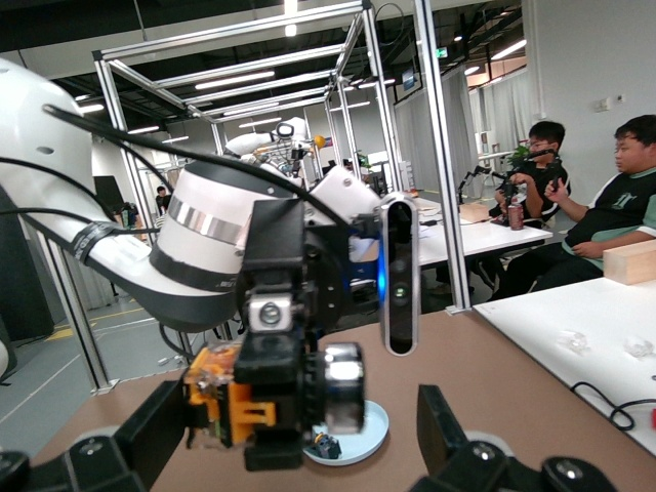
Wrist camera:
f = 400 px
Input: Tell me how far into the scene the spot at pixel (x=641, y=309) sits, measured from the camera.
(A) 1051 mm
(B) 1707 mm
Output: A
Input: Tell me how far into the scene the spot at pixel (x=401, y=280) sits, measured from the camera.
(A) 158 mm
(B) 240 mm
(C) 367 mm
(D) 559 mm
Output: B
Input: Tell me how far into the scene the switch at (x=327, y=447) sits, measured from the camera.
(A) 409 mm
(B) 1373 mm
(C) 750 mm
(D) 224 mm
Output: C
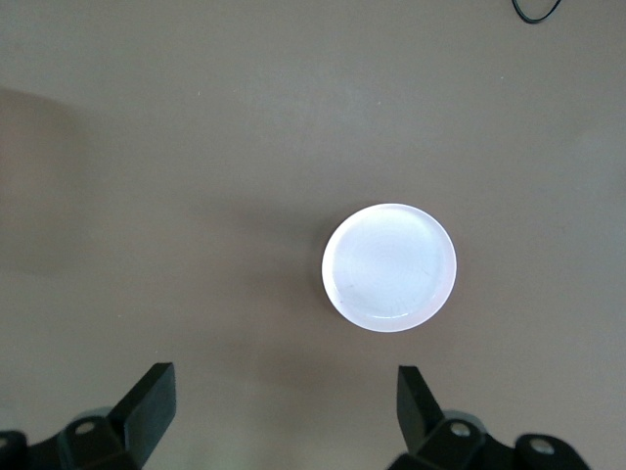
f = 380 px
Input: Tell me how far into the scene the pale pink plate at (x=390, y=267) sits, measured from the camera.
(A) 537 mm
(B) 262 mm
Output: A
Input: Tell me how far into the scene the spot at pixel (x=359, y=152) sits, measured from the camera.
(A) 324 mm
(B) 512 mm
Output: B
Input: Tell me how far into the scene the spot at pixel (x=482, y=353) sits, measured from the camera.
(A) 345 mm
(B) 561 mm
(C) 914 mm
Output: B
